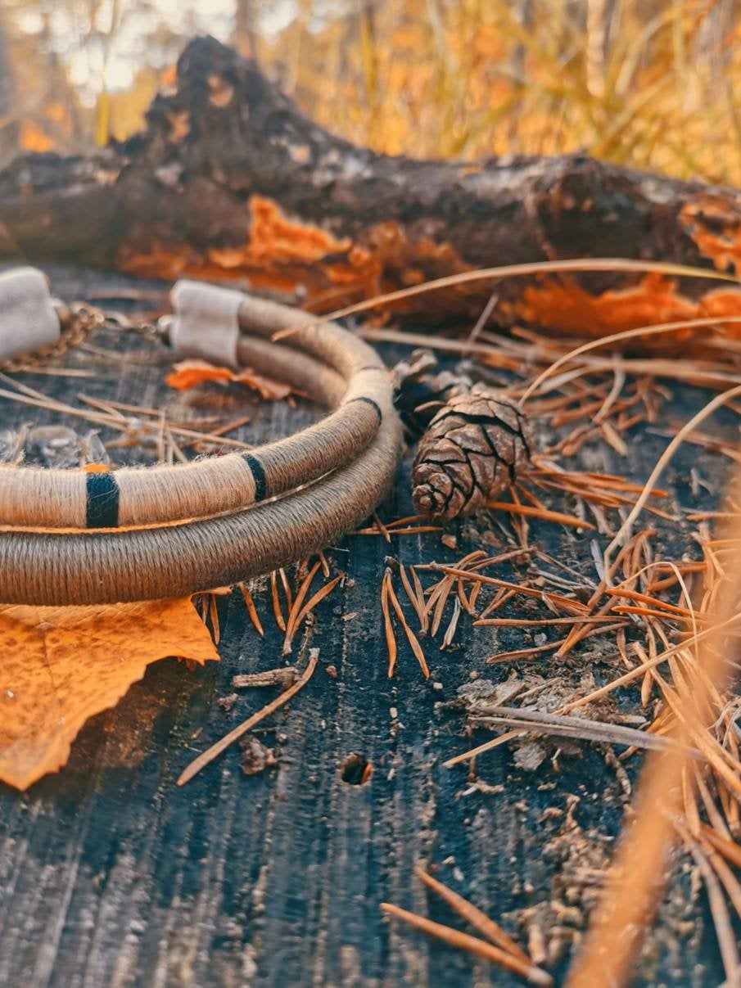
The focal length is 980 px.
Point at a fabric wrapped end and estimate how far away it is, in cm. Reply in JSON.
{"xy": [205, 322], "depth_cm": 30.0}
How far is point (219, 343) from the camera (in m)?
0.302
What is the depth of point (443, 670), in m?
0.203
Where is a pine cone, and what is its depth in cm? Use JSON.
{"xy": [469, 453], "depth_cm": 23.7}
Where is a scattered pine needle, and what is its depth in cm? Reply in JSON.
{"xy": [249, 722], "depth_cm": 19.1}
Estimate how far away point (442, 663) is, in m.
0.205
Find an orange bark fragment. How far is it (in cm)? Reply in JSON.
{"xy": [224, 376], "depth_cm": 29.6}
